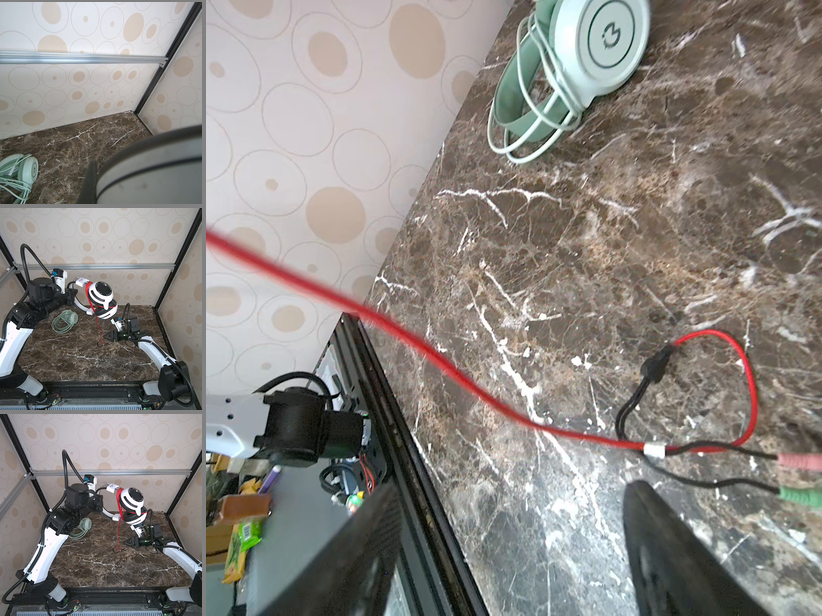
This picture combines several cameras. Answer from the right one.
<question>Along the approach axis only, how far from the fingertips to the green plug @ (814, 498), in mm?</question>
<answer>62 mm</answer>
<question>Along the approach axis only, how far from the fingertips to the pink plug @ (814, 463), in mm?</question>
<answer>73 mm</answer>
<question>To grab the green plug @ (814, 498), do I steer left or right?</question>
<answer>right</answer>
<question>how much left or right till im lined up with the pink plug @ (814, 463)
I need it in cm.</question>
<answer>17 cm right</answer>
